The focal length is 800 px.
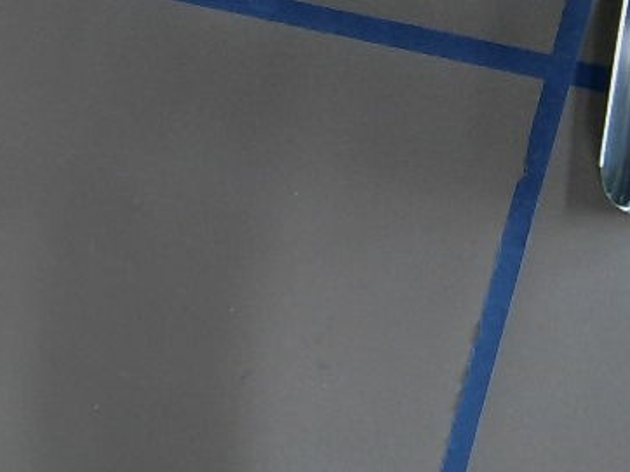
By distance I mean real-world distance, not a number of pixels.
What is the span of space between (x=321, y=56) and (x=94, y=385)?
6.66 inches

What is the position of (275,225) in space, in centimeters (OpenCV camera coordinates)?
(-1.7, -0.4, 33.7)

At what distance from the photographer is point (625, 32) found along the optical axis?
1.061ft

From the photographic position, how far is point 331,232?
0.338m

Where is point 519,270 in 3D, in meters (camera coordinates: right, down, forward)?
(0.083, 0.014, 0.340)

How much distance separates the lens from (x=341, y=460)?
0.344 meters

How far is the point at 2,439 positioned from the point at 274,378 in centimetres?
12.3

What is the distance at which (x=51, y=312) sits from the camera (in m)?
0.337

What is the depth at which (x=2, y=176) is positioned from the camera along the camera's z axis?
333 millimetres

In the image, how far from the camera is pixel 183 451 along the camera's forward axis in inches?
13.47

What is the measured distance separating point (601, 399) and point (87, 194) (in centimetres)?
23.0

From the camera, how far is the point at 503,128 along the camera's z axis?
33.6cm

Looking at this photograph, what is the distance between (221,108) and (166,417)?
134mm

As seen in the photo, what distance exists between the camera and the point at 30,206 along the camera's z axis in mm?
334

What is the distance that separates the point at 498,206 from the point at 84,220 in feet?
0.566

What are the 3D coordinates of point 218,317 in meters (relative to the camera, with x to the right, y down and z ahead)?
(-0.041, 0.035, 0.339)

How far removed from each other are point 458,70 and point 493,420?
0.145 m

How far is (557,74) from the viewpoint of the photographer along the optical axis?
1.101ft
